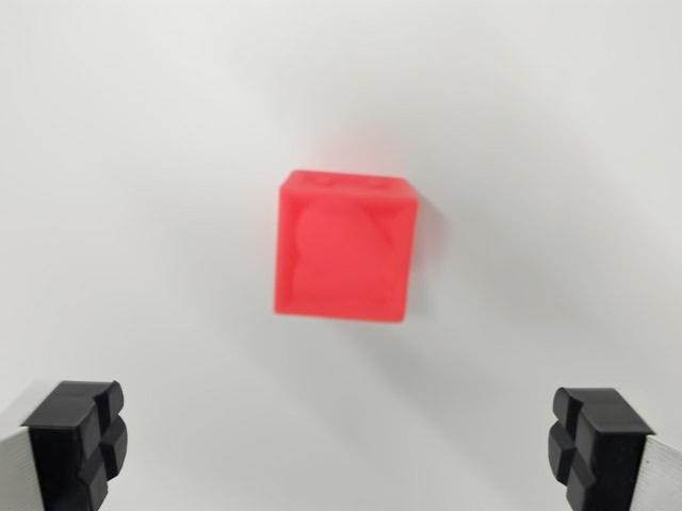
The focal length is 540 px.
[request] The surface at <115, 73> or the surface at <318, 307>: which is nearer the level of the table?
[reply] surface at <115, 73>
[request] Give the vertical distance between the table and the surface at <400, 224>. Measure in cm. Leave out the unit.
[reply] 5.0
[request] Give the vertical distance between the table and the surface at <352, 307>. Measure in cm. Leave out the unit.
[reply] 5.2
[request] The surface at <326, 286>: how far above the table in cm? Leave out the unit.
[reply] 5.2
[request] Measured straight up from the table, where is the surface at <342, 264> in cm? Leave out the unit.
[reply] 5.1
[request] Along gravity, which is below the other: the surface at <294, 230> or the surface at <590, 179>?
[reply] surface at <590, 179>
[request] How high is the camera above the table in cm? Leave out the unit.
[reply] 25.7
